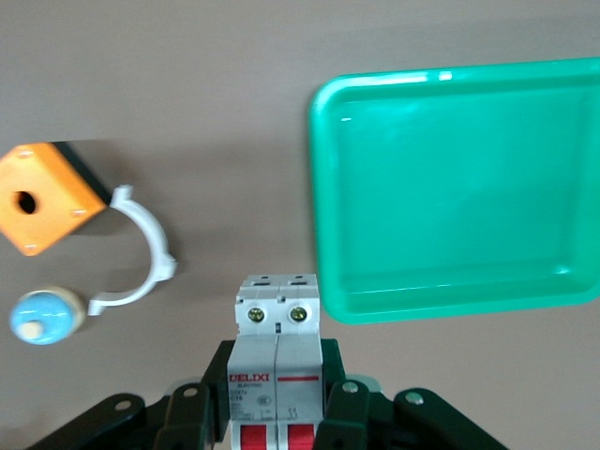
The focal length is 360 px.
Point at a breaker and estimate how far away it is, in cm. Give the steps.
Pixel: (276, 360)
Endpoints: (228, 364), (322, 360)
Apparent size = √((322 - 228)² + (364 - 360)²) = 94 px
Actual size ≈ 3.5 cm
Depth = focal length × actual size / apparent size = 360 × 3.5 / 94 = 13.4 cm
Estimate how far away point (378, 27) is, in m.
0.347
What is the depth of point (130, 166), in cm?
37.3
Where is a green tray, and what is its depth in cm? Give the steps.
Pixel: (457, 173)
Endpoints: (452, 67), (468, 313)
Apparent size = √((468 - 452)² + (313 - 67)²) = 247 px
Actual size ≈ 26.2 cm
Depth = focal length × actual size / apparent size = 360 × 26.2 / 247 = 38.2 cm
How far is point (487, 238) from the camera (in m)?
0.415
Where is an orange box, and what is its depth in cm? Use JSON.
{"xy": [47, 197], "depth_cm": 31.6}
